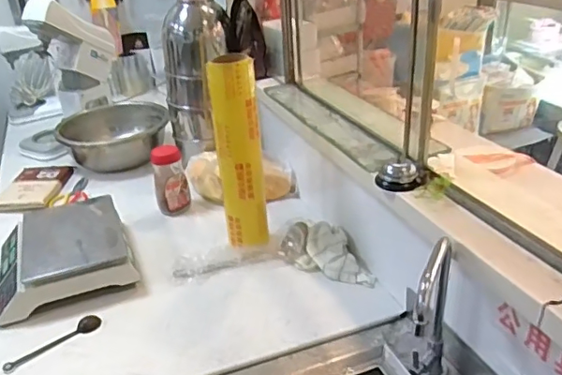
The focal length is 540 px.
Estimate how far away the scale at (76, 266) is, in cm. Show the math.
Edge pixels: (0, 320), (139, 272)
True size: about 38.1 cm
Size in the image = sqrt((139 - 0)^2 + (320 - 272)^2) = 147 px
Depth = focal length * true size / size in the image = 540 * 38.1 / 147 = 140.0 cm
